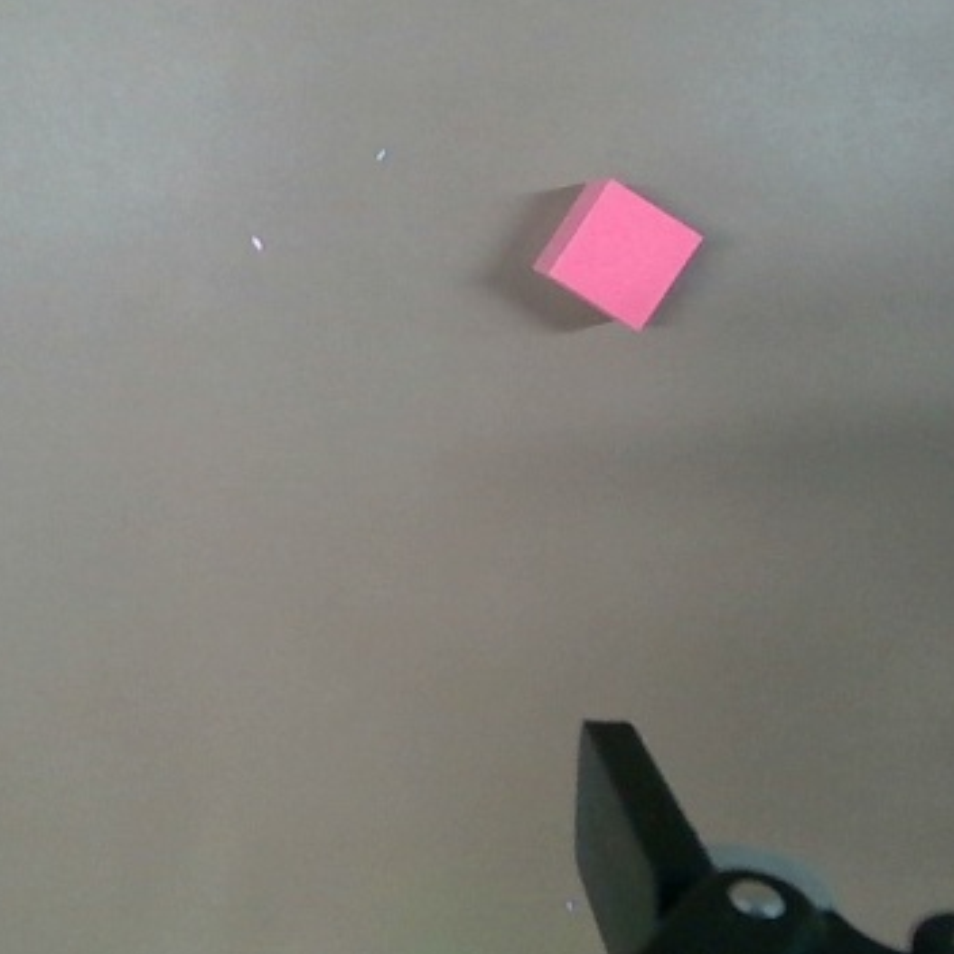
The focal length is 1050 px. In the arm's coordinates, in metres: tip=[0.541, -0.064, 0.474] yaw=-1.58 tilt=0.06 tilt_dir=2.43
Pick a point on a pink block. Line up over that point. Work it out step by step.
Pink block: pixel (619, 250)
Going straight down, the gripper lands at: (349, 375)
Gap right in the image ≈ 0.146 m
Gap up in the image ≈ 0.073 m
Image right, in the arm's axes = (cos(yaw), sin(yaw)) = (cos(-1.58), sin(-1.58)) = (-0.009, -1.000)
Image up, in the arm's axes = (-sin(yaw), cos(yaw)) = (1.000, -0.009)
Move = gap right · image right + gap up · image up = 0.146 · (-0.009, -1.000) + 0.073 · (1.000, -0.009) = (0.072, -0.147) m
Target = tip + move = (0.541, -0.064) + (0.072, -0.147) = (0.613, -0.211) m
Length of the move = √(0.072² + (-0.147)²) = 0.164 m
Already lined up (within 0.02 m)? 0.164 ≥ 0.02, so no
